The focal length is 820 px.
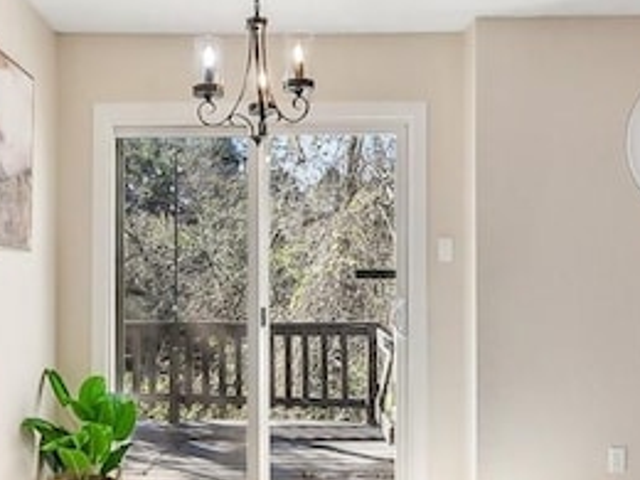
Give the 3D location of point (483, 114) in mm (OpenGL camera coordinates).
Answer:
(787, 601, -4077)

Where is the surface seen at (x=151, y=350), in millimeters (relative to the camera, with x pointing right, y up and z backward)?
(-888, -584, -4225)

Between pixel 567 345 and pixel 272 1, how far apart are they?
214 cm

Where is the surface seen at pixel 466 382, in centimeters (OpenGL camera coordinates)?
(74, -73, -416)

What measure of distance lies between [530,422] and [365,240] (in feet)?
4.04

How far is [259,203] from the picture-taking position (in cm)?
426

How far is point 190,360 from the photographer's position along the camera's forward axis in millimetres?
4240

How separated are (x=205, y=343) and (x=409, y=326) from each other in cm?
106

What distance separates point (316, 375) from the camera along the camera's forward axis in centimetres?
430

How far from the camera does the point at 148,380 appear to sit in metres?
4.22

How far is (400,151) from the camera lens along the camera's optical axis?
4.33m

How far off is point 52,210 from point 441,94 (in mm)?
2070

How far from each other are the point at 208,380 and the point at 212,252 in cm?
67

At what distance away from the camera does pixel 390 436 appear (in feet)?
14.1

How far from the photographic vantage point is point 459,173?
427 centimetres

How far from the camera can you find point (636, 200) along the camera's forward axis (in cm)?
407

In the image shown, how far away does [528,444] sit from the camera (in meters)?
3.98

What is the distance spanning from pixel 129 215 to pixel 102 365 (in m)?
0.80
